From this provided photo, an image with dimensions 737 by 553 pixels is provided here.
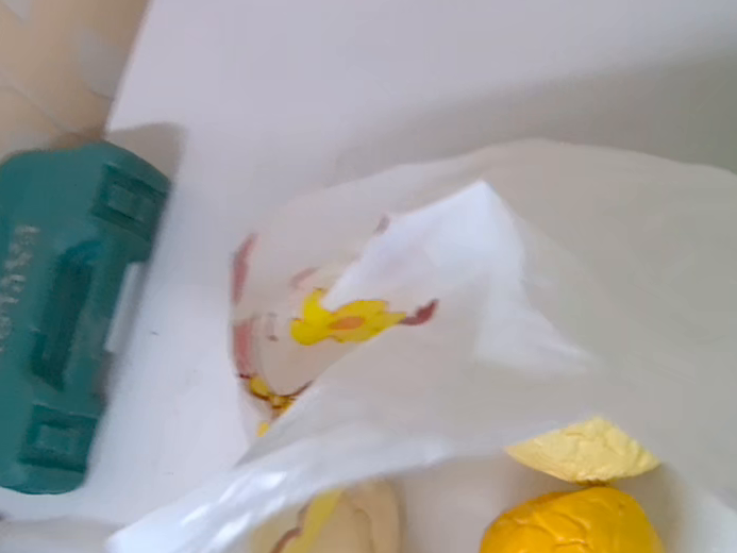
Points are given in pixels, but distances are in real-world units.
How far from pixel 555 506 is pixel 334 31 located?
356 mm

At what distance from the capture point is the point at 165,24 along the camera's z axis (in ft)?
2.135

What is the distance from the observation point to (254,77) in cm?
54.8

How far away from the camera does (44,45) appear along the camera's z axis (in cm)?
68.6

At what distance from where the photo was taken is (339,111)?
48.0cm

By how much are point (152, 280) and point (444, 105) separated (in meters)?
0.251

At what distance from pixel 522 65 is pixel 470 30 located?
0.157ft

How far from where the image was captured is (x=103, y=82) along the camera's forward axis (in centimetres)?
73.6

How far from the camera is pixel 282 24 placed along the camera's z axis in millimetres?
550

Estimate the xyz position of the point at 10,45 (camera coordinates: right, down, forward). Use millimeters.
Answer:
(-327, -192, 662)

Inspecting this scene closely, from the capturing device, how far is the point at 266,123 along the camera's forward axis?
52.0 centimetres

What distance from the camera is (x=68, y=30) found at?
70.3 centimetres

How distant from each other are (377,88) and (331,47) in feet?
0.204

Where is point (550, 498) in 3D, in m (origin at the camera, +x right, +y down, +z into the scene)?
(0.069, 0.080, 0.268)

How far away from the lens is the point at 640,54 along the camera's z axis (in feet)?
1.204

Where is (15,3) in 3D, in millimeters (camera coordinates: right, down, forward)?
(-321, -226, 663)
